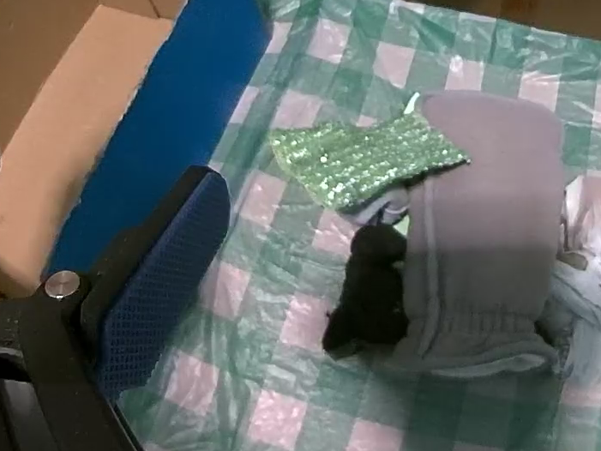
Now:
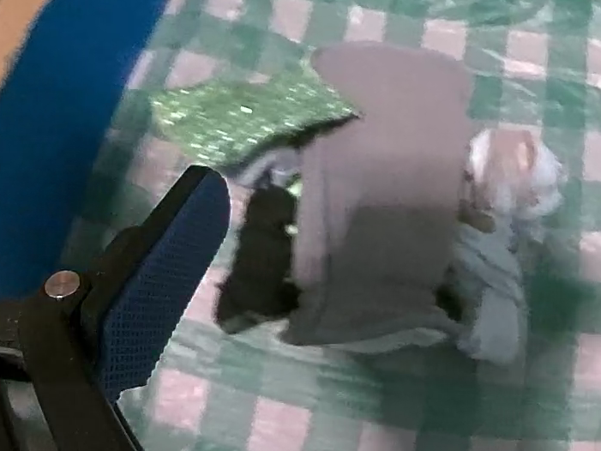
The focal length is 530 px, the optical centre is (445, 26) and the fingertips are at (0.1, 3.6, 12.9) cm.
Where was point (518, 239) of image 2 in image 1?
out of view
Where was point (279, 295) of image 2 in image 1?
[388, 324]
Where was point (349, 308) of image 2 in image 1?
[460, 336]
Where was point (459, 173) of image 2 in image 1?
[556, 216]
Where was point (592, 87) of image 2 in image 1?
out of view
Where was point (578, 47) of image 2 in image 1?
out of view
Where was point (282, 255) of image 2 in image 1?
[392, 288]
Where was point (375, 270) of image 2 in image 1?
[484, 302]
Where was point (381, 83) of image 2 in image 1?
[484, 131]
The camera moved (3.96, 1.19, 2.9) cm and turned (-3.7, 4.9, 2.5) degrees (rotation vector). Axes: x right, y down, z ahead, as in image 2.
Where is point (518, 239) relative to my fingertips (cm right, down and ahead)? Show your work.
In image 1: out of view, so can't triangulate
Depth by eye ≈ 31.0 cm
Right of the camera ≈ 4.5 cm
Down from the camera ≈ 13.3 cm
Offset = (right, down, depth) - fingertips = (4.5, 13.3, 31.0) - (0.1, 3.6, 12.9) = (4.4, 9.7, 18.1) cm
Between the fingers? no
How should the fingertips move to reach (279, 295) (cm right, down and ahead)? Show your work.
In image 1: (388, 324)
Lens distortion: too large to triangulate
Depth by eye ≈ 24.5 cm
Right of the camera ≈ -8.8 cm
Down from the camera ≈ 14.3 cm
Offset = (right, down, depth) - fingertips = (-8.8, 14.3, 24.5) - (0.1, 3.6, 12.9) = (-8.9, 10.7, 11.6) cm
Between the fingers? no
